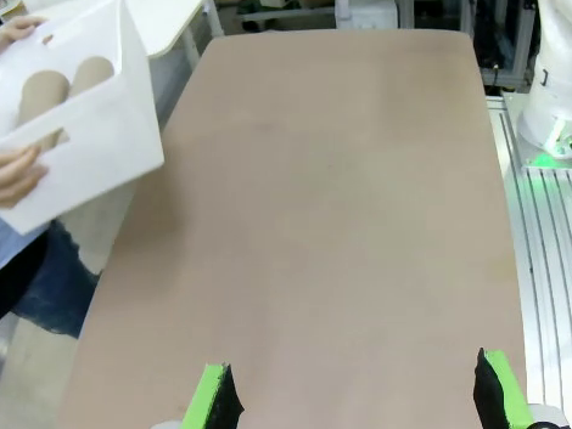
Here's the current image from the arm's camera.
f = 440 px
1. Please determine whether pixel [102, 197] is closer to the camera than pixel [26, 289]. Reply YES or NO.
NO
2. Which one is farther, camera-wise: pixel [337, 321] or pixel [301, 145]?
Pixel [301, 145]
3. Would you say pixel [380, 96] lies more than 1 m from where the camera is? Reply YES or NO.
NO
